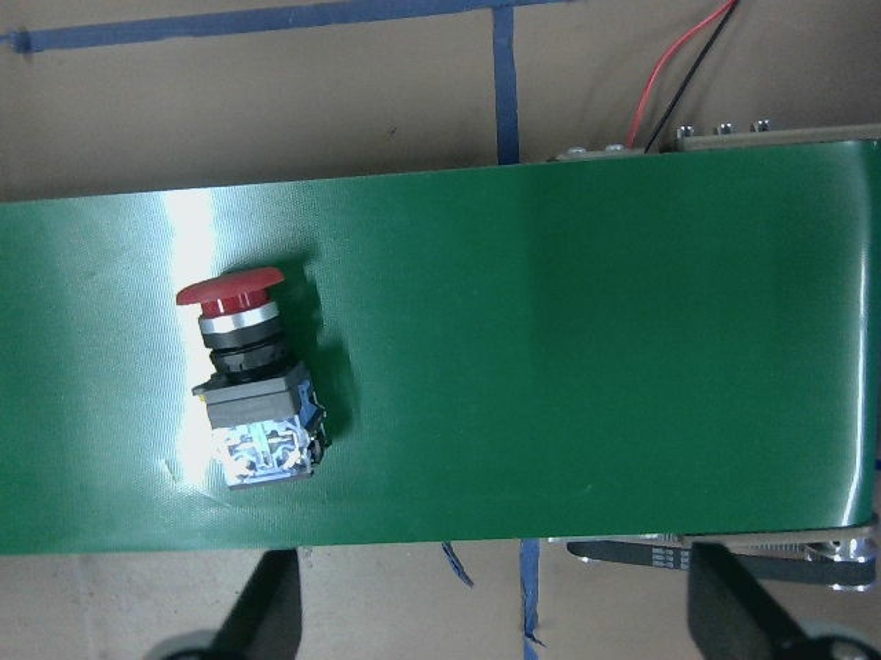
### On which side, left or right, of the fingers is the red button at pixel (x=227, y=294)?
left

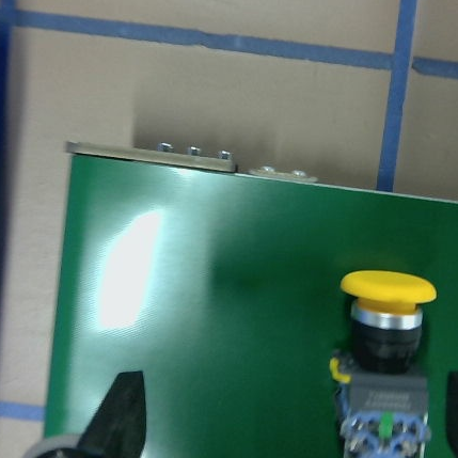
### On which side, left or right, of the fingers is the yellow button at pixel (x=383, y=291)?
right

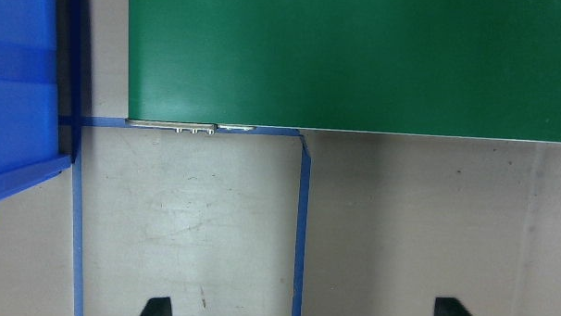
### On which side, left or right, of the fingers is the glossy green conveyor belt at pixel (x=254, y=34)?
left

